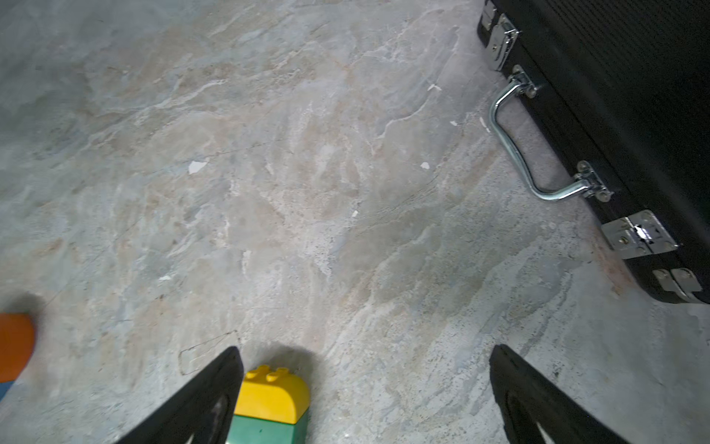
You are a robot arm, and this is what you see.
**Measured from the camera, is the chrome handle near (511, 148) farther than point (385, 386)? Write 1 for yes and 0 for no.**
1

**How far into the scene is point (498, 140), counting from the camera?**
Maybe 0.253 m.

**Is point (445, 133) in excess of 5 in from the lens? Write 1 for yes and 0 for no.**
1

